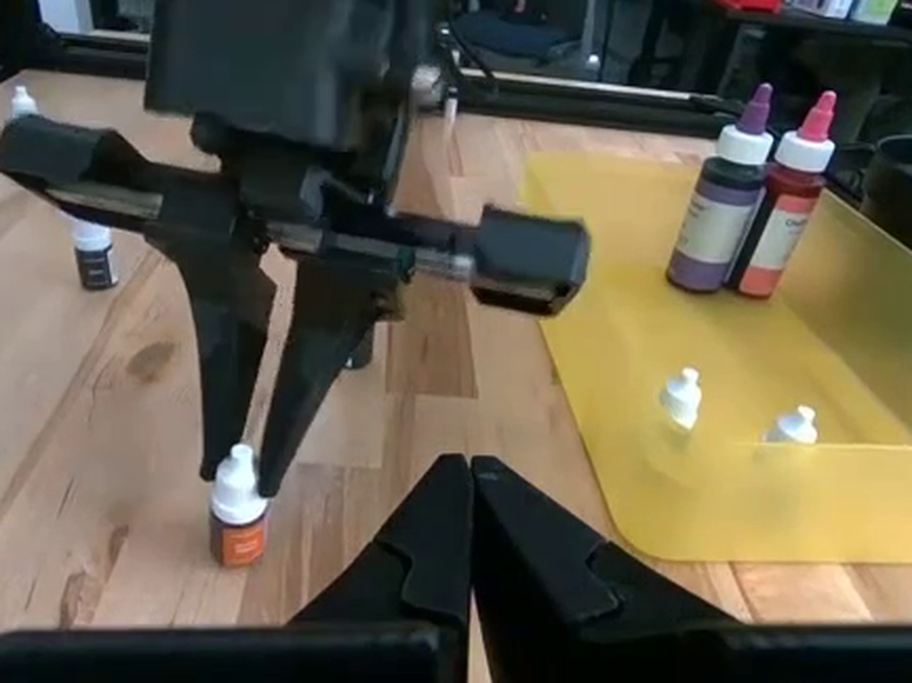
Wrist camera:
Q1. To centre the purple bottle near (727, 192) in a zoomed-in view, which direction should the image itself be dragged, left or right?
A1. left

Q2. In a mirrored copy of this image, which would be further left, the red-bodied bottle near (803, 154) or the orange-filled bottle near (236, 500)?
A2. the red-bodied bottle

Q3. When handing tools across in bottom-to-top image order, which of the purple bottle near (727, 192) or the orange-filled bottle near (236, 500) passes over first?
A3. the orange-filled bottle

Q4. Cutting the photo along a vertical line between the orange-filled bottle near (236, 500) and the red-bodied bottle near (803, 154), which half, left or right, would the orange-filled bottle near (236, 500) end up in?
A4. left

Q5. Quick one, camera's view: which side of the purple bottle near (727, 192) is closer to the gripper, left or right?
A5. left

